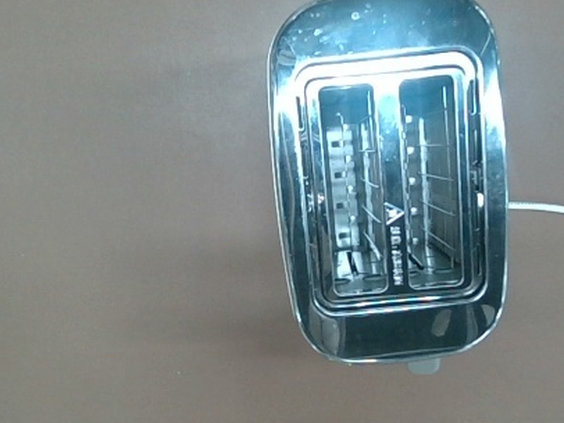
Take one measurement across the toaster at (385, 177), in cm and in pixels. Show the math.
Real size ≈ 15.5 cm
Edge pixels: (273, 186), (506, 169)
Size in the image = sqrt((506 - 273)^2 + (186 - 169)^2) = 234 px
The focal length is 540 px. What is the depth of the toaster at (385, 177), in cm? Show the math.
Depth = focal length * real size / size in the image = 540 * 15.5 / 234 = 35.8 cm
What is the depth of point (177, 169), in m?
0.54
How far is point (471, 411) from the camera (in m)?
0.58
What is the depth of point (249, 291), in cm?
56.1
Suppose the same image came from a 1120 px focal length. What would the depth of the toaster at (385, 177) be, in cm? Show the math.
Depth = focal length * real size / size in the image = 1120 * 15.5 / 234 = 74.2 cm
